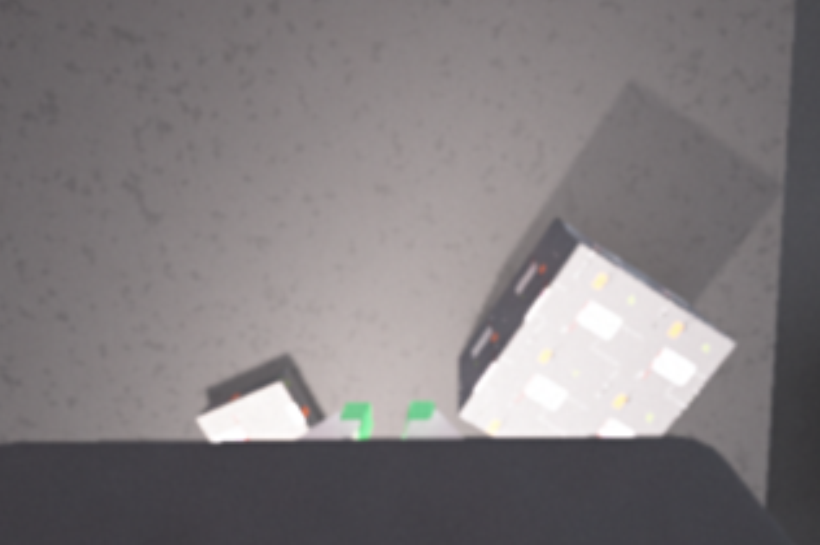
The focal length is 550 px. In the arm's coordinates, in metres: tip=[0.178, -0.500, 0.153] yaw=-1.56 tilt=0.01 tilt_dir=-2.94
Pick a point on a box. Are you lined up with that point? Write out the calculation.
Box: at (585, 349)
Going straight down, the gripper lands at: (431, 240)
Offset right in the image ~ 0.092 m
Offset up in the image ~ -0.047 m
Image right, in the arm's axes = (cos(yaw), sin(yaw)) = (cos(-1.56), sin(-1.56)) = (0.011, -1.000)
Image up, in the arm's axes = (-sin(yaw), cos(yaw)) = (1.000, 0.011)
Move = offset right * image right + offset up * image up = 0.092 * (0.011, -1.000) + (-0.047) * (1.000, 0.011) = (-0.046, -0.093) m
New position = tip + move = (0.178, -0.500) + (-0.046, -0.093) = (0.132, -0.593) m
Length of the move = sqrt((-0.046)**2 + (-0.093)**2) = 0.104 m
Lined up (within 0.02 m)? 0.104 >= 0.02, so no
